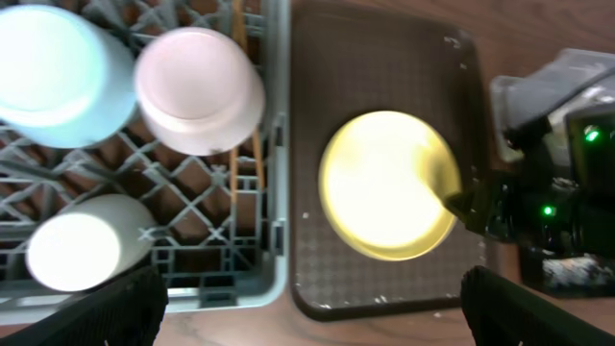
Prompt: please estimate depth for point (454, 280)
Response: 41.7 cm

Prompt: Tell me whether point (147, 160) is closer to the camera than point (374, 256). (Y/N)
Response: Y

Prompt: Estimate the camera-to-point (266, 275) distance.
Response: 28.2 cm

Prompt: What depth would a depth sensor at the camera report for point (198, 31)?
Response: 27.1 cm

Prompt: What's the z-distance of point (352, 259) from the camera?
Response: 38.1 cm

